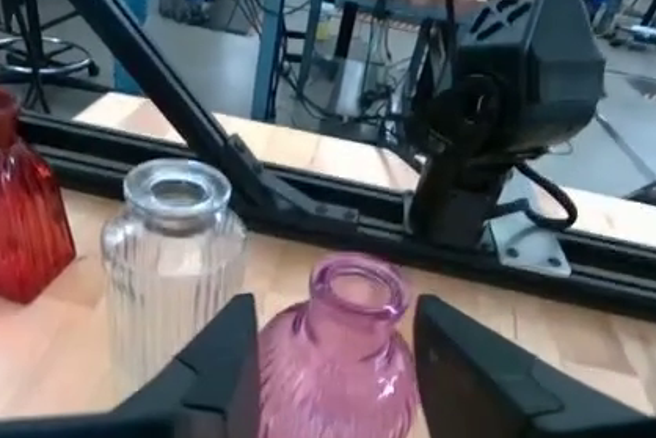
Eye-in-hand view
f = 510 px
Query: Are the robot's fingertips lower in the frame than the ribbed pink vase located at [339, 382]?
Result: No.
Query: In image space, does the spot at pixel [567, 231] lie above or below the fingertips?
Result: Above.
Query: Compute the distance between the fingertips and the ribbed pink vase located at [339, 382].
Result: ~2.9 centimeters.
